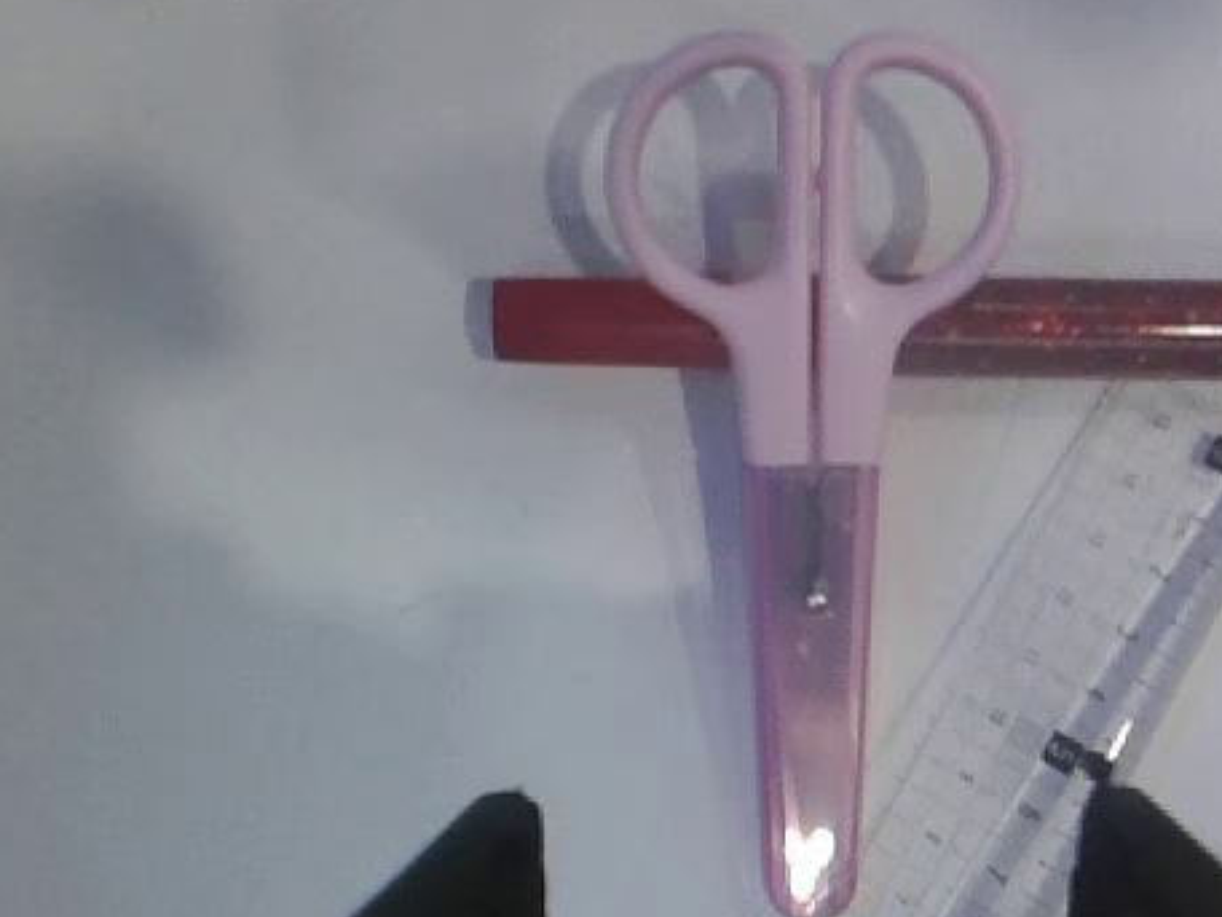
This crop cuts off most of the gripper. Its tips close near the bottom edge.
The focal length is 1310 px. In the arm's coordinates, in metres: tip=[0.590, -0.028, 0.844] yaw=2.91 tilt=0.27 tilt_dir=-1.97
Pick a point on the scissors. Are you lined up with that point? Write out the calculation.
Scissors: at (813, 341)
Where the gripper would land: (783, 710)
Offset right in the picture ≈ 0.004 m
Offset up in the picture ≈ 0.051 m
Picture right, in the arm's axes = (cos(yaw), sin(yaw)) = (cos(2.91), sin(2.91)) = (-0.973, 0.230)
Picture up, in the arm's axes = (-sin(yaw), cos(yaw)) = (-0.230, -0.973)
Move = offset right × picture right + offset up × picture up = 0.004 × (-0.973, 0.230) + 0.051 × (-0.230, -0.973) = (-0.016, -0.049) m
Target = tip + move = (0.590, -0.028) + (-0.016, -0.049) = (0.574, -0.077) m
Length of the move = √((-0.016)² + (-0.049)²) = 0.052 m
Lined up (within 0.02 m)? 0.052 ≥ 0.02, so no
